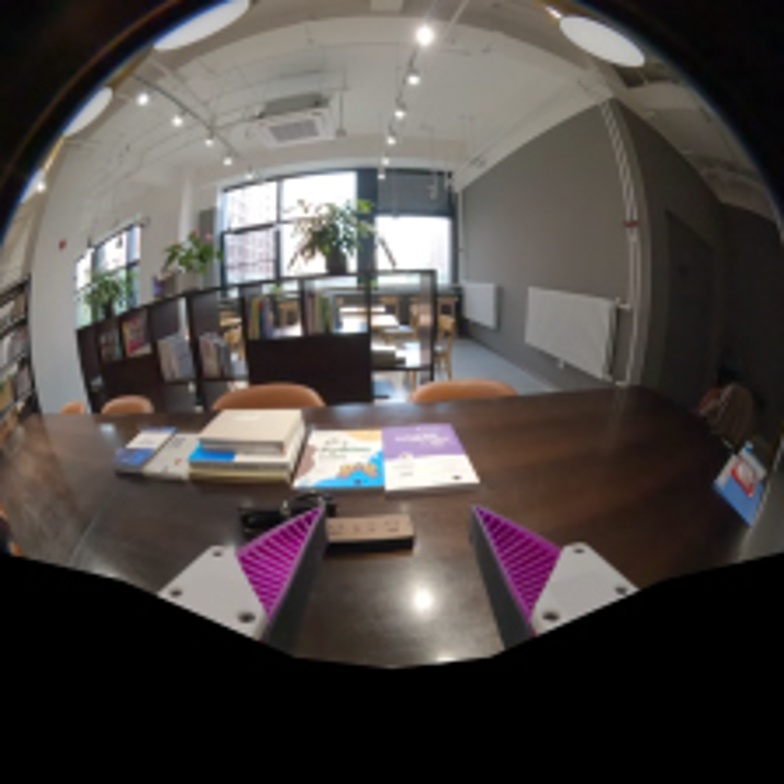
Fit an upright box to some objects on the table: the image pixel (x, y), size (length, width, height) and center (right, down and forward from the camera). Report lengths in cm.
- brown power strip: [379, 530]; [14.1, 5.2, 3.2]; [-3.7, 23.8, 47.0] cm

